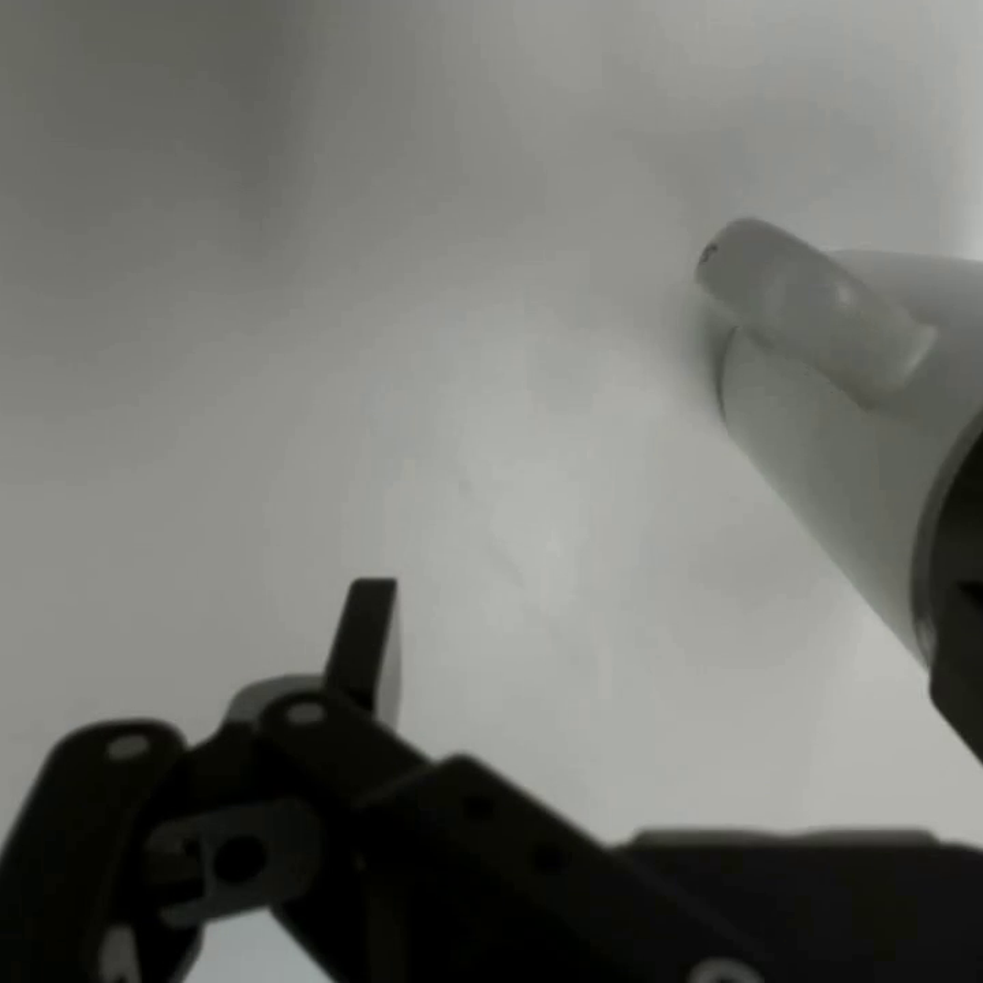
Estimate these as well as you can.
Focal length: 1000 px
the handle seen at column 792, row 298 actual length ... 0.04 meters
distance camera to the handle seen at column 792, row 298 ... 0.17 meters
